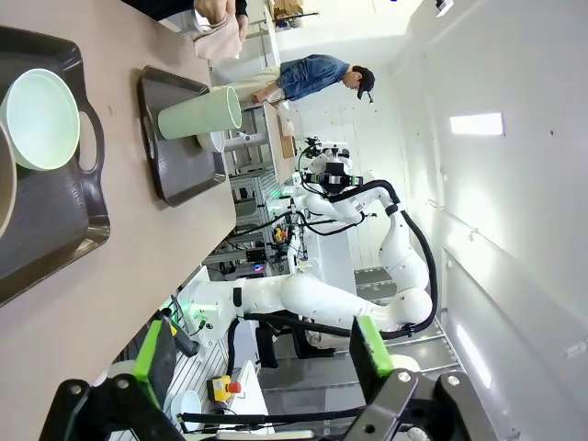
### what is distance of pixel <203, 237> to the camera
The depth is 81.2 cm.

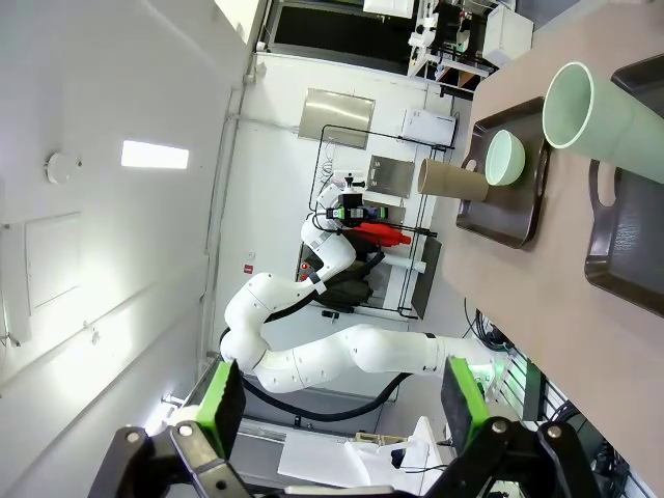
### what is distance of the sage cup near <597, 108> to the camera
The depth is 24.0 cm.

